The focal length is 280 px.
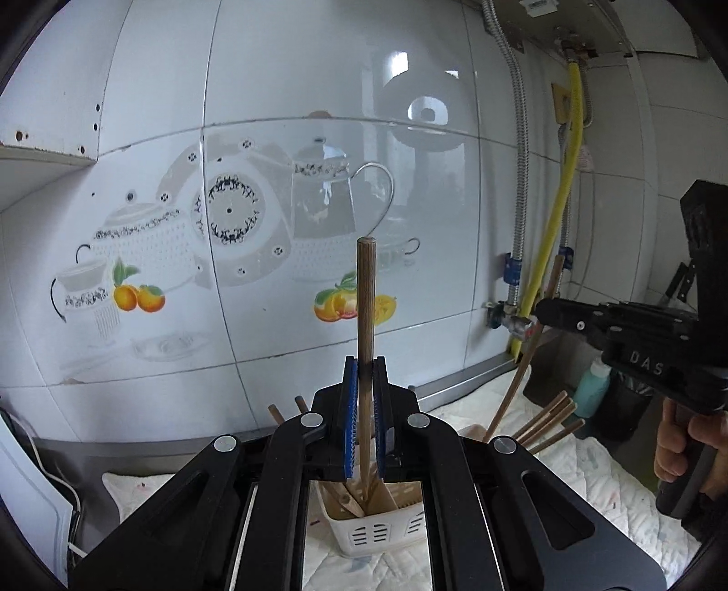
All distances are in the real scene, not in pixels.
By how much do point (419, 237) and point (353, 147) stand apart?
131mm

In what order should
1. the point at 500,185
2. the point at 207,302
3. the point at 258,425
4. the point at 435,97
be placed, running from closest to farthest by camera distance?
1. the point at 207,302
2. the point at 435,97
3. the point at 258,425
4. the point at 500,185

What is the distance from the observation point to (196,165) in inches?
8.21

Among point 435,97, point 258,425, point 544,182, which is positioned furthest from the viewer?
point 544,182

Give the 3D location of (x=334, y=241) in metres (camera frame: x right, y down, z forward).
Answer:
(-0.034, -0.055, 0.289)

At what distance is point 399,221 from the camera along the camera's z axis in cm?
31.0

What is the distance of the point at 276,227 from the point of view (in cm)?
26.1

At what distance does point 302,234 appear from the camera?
0.273 meters

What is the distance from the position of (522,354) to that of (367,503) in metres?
0.394

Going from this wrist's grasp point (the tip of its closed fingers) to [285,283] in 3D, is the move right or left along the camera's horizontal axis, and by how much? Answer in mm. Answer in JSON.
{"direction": "left", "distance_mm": 84}

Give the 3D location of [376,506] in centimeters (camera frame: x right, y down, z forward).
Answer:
(1.0, 21.9, 22.9)

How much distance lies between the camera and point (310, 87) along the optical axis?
0.733 feet

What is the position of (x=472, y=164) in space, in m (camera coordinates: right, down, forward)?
(0.139, -0.171, 0.324)

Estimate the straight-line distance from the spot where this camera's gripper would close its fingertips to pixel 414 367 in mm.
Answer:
281

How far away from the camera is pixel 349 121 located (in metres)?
0.252

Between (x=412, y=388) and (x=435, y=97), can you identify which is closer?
(x=435, y=97)

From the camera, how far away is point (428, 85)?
266mm

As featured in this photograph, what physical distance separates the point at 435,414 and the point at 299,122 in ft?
1.392

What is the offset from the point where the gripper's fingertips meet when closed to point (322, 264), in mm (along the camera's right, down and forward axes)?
(-46, -66, 162)

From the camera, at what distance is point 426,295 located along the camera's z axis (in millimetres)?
359

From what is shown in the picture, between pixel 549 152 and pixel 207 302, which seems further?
pixel 549 152

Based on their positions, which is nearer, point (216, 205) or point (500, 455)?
point (500, 455)

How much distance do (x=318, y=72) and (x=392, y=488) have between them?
478 millimetres

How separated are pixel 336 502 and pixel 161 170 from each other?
36.8cm

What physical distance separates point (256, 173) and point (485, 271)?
33.0 centimetres

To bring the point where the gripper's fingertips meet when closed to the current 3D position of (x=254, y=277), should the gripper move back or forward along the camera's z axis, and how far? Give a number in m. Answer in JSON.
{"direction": "forward", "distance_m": 0.137}

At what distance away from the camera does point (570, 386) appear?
50.3cm
